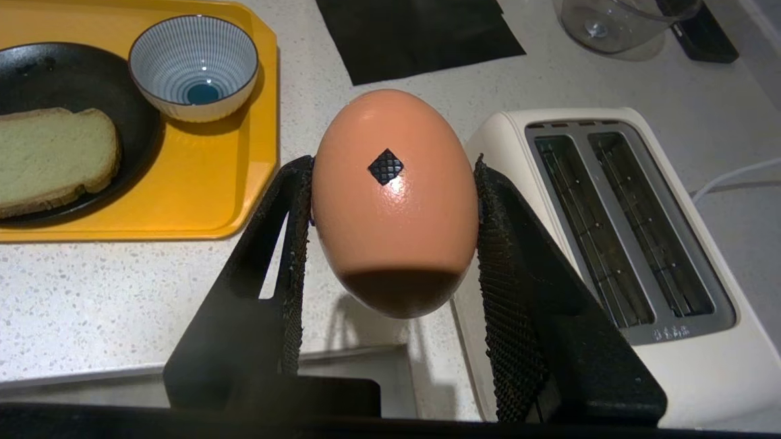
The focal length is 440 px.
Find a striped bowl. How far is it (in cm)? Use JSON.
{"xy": [191, 59], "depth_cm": 44.4}
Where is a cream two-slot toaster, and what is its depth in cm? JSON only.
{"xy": [581, 158], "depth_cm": 29.5}
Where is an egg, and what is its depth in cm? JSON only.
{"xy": [392, 191], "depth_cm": 10.5}
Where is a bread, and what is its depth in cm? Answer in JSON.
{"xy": [21, 161], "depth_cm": 36.2}
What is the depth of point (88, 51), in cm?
42.8
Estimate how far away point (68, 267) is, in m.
0.359
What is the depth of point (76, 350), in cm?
33.3
